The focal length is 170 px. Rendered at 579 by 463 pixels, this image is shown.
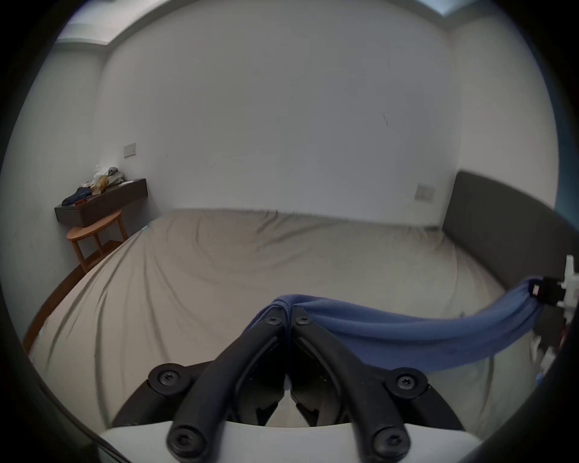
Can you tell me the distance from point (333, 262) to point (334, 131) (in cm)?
69.0

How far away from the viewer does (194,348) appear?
28.4 centimetres

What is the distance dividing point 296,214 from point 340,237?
327 mm

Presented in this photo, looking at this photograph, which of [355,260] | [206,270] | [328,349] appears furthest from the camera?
[355,260]

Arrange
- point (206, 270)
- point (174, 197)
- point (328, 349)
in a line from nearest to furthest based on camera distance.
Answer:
point (328, 349), point (206, 270), point (174, 197)

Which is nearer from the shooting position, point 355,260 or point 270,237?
point 355,260

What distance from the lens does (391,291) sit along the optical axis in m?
0.47

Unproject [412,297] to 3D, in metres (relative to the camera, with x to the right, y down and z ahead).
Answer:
(0.401, 0.214, 0.440)

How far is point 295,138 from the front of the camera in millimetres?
839

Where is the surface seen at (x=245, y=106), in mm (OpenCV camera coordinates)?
(-246, -695, 766)

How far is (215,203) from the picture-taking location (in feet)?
3.37

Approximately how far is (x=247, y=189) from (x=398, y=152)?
0.93 meters

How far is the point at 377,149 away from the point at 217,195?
997mm

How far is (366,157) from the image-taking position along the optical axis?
0.85m

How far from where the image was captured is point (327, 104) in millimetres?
741

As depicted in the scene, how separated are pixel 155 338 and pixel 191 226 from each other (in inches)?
25.00

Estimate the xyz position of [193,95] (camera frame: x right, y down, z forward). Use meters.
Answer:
(-0.593, -0.841, 0.718)

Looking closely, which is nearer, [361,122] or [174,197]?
[361,122]

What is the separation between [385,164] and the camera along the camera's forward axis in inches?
33.76

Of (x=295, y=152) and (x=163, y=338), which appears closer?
(x=163, y=338)

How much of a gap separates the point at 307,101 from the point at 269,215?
68.2 centimetres

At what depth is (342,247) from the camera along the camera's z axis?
0.71 meters

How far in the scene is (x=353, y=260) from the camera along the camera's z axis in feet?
2.07
